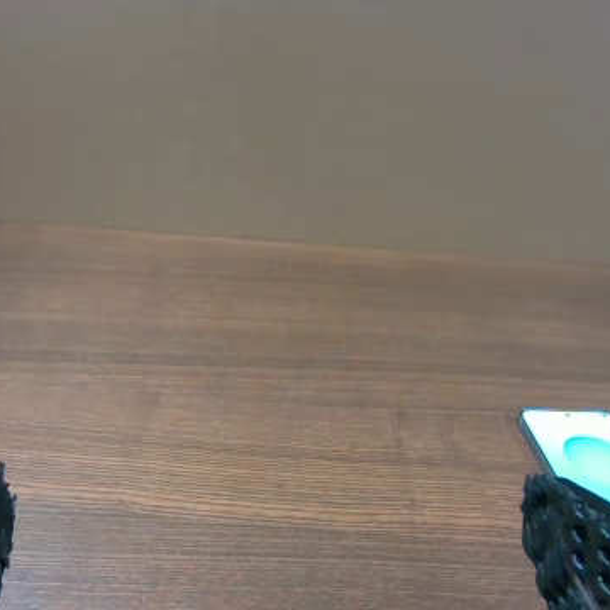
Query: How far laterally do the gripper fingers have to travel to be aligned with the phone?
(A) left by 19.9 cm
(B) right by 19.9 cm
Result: (B)
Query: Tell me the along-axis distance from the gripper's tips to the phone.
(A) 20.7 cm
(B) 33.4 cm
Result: (A)
